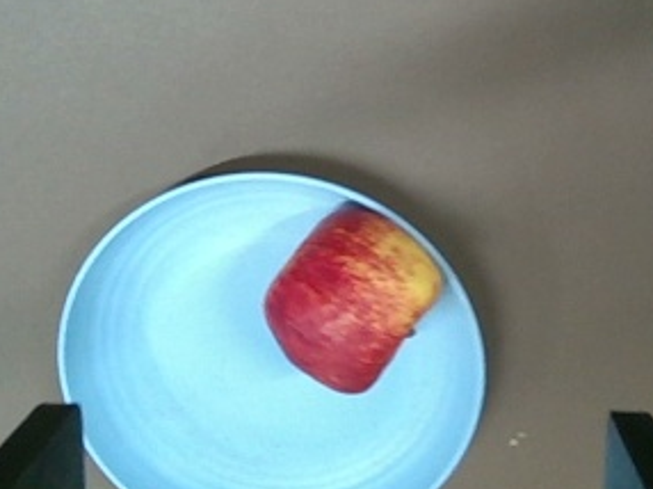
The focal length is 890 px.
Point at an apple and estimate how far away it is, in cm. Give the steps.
Location: (352, 291)
Opposite edges: (296, 366), (400, 230)
Size in pixels = √((400 - 296)² + (366 - 230)²) = 171 px
Real size ≈ 7.0 cm
Depth = focal length × real size / size in pixels = 890 × 7.0 / 171 = 36.4 cm
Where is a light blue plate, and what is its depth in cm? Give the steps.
Location: (220, 437)
Opposite edges: (60, 362), (482, 362)
Size in pixels = 482 - 60 = 422 px
Real size ≈ 19.6 cm
Depth = focal length × real size / size in pixels = 890 × 19.6 / 422 = 41.3 cm
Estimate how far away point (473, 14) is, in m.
0.387
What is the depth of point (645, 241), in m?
0.413
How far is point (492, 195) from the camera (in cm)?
40.9
